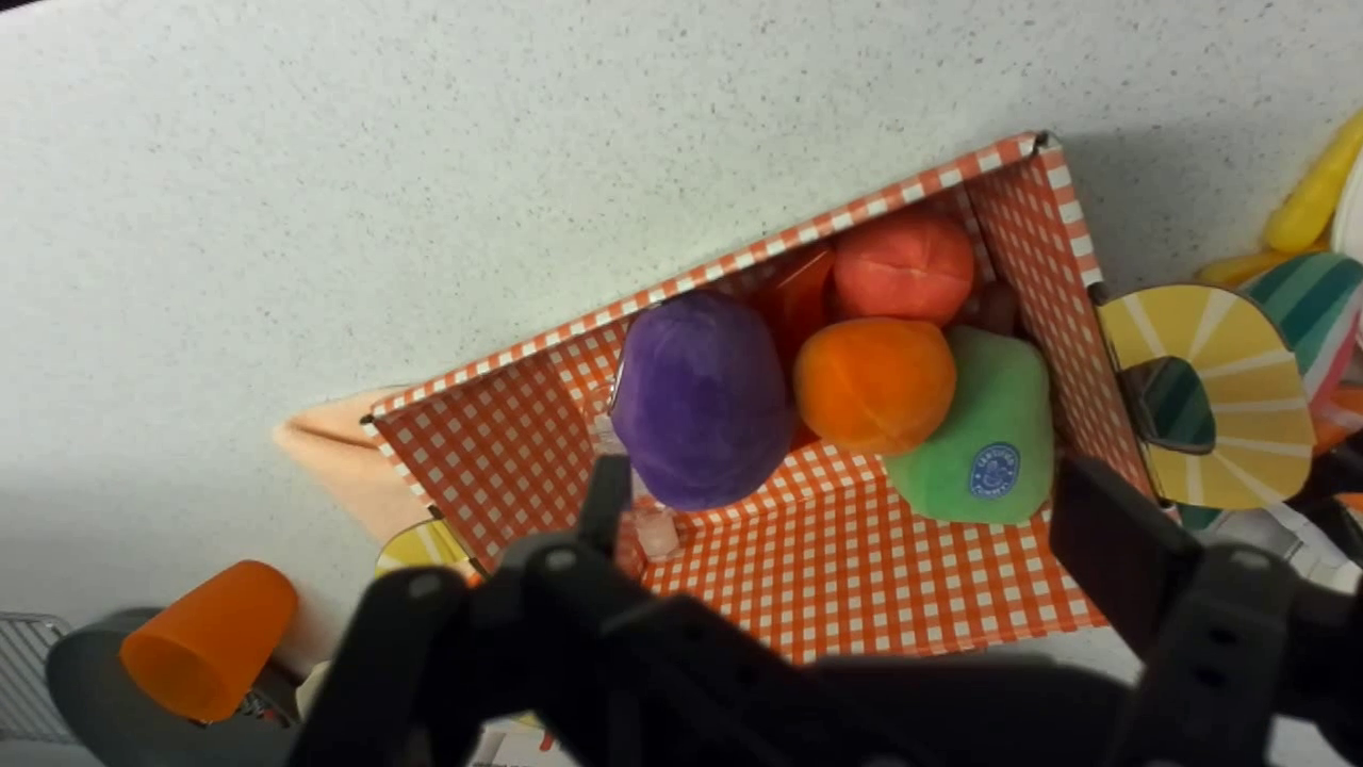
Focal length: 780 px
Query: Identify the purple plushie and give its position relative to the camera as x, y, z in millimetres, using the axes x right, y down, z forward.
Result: (6, 8, 257)
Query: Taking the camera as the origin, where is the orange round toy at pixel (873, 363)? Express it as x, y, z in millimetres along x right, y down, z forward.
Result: (64, -8, 264)
